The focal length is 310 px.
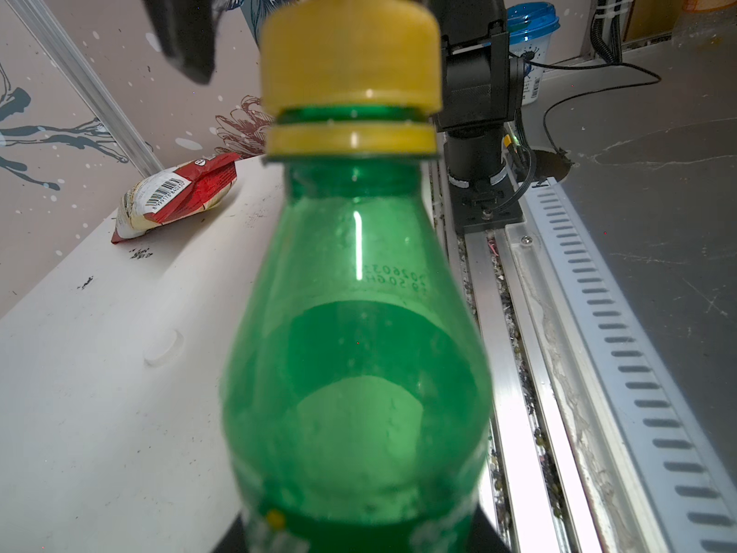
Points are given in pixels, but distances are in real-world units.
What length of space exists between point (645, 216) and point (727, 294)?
0.306ft

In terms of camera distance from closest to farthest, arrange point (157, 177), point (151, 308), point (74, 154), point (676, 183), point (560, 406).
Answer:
point (560, 406), point (676, 183), point (151, 308), point (157, 177), point (74, 154)

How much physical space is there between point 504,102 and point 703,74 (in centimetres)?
36.8

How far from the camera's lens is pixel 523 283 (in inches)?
11.42

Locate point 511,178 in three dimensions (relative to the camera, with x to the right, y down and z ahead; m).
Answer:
(0.179, -0.117, 0.395)

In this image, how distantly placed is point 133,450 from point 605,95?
2.334ft

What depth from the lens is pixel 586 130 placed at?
41.7cm

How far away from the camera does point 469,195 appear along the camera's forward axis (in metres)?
0.376

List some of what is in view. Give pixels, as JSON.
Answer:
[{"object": "yellow ring", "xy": [351, 141]}]

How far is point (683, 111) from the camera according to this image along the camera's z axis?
391 millimetres

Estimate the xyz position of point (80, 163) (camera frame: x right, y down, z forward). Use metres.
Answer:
(-0.638, -0.233, 0.665)

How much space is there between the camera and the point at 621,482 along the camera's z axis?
184 mm

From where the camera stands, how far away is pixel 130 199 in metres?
0.441

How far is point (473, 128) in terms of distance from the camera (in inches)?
13.23

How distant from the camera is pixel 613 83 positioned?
0.479 metres

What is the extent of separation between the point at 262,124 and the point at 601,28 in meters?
0.660

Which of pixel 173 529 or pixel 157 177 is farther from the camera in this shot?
pixel 157 177

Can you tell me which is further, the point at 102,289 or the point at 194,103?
the point at 194,103
